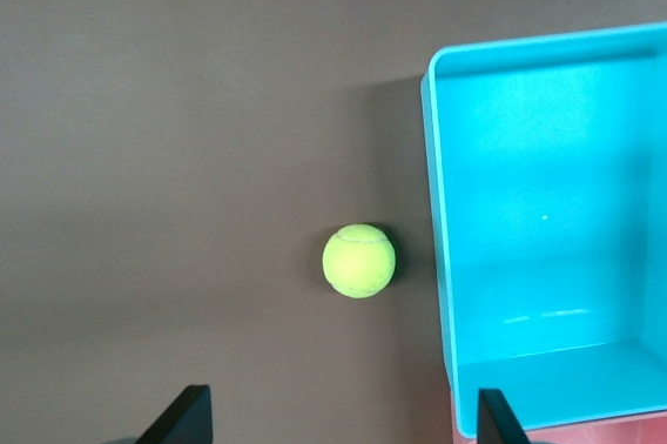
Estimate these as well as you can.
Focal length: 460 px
Operator: So in this shot, is the blue bin near (564, 208) right or left of the tennis ball?
Options: left | right
Robot: right
Operator: Does the tennis ball come in narrower than 0.04m?
Options: No | Yes
Robot: No
